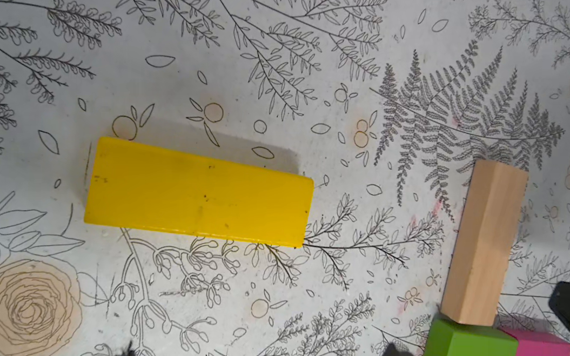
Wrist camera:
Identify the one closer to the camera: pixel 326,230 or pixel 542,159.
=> Pixel 326,230.
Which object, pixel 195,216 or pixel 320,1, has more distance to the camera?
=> Pixel 320,1.
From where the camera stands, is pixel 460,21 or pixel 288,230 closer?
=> Pixel 288,230.
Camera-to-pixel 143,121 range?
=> Roughly 14.1 cm.
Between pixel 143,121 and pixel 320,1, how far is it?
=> Roughly 9.6 cm.
